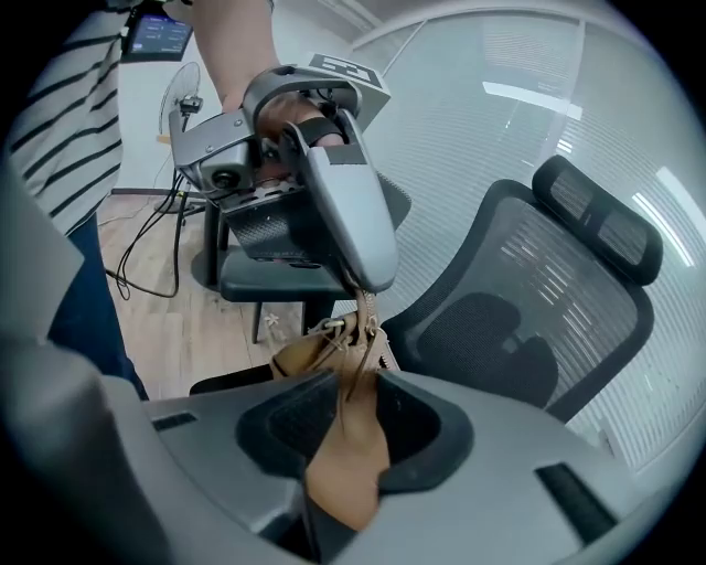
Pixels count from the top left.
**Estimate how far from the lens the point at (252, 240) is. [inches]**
Estimated at 4.9 in.

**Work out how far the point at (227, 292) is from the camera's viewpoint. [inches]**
The depth is 6.0 in.

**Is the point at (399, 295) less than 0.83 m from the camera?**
yes

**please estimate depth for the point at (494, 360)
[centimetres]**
I'd say 26.0 cm.

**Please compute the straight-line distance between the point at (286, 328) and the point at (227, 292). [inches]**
Estimated: 33.4 in.

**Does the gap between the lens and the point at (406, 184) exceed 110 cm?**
no

